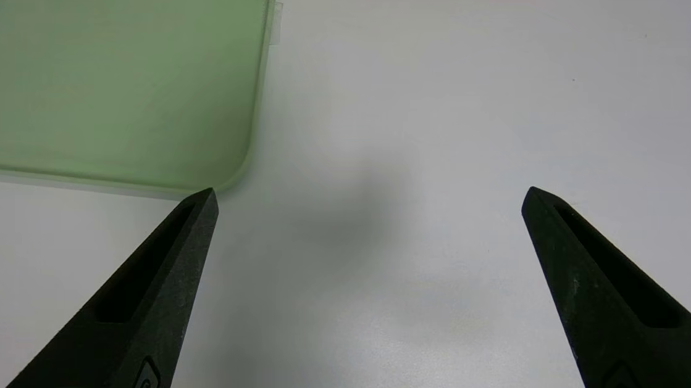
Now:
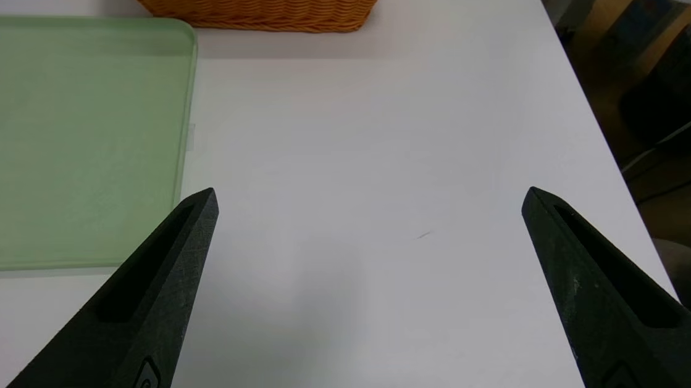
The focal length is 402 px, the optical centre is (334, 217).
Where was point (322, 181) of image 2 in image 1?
[440, 110]
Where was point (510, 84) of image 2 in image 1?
out of view
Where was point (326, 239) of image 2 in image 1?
[434, 190]
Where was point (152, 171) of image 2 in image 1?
[227, 69]
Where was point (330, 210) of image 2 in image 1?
[444, 152]
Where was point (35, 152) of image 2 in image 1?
[89, 25]
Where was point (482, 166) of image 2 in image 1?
[663, 117]
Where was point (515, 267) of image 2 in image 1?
[668, 264]
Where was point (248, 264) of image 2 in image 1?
[336, 209]
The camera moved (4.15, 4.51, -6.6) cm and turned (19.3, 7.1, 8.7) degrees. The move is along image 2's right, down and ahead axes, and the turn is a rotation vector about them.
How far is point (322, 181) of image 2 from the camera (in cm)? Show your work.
In image 1: (440, 110)
Lens distortion: small
Corrected for the turn = (440, 110) rotated by (-19.3, -7.1, -8.7) degrees = (379, 238)
Disparity in x = 379 - 322 = 57 px
Pixels from centre = 379 - 334 = 45 px
Depth = (focal length · move right - pixels from centre · move ahead) / disparity = (402 · 4.15 - 45 · (-6.6)) / 57 = (1668.3 - (-297)) / 57 = 1965.3 / 57 = 34.5 cm
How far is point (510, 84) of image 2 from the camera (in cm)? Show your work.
In image 1: out of view, so can't triangulate
Depth ≈ 41.3 cm
